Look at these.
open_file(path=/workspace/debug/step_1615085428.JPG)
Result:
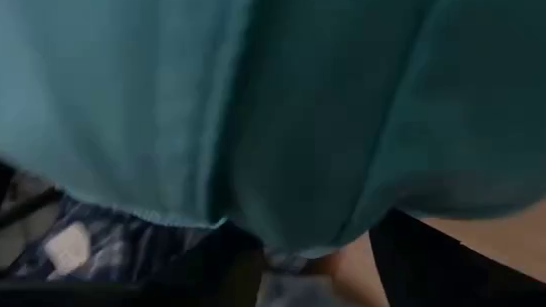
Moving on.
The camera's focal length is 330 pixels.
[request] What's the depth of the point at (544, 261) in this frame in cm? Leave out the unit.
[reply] 17.3
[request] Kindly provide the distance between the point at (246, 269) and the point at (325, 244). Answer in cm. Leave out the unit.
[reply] 2.0
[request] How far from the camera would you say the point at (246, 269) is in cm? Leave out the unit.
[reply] 7.7
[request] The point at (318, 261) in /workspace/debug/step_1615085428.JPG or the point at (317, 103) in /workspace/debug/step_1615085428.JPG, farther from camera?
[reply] point at (318, 261) in /workspace/debug/step_1615085428.JPG
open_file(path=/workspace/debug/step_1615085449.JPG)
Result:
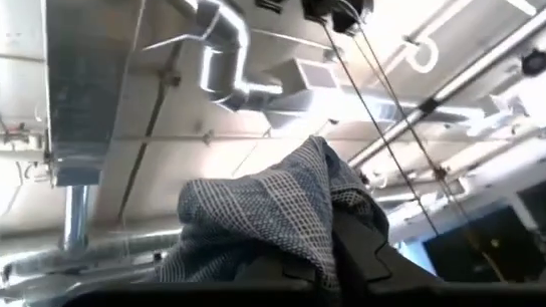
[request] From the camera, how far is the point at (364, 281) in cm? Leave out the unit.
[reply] 5.9
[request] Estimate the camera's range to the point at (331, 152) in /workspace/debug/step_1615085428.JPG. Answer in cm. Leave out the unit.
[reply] 6.2
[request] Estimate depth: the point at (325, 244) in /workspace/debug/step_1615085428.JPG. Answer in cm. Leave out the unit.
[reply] 7.4
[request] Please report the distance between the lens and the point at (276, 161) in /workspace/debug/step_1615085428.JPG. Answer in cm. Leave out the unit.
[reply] 6.3
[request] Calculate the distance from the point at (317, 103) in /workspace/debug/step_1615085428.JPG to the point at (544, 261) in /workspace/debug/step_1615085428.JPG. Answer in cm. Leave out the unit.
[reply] 19.6
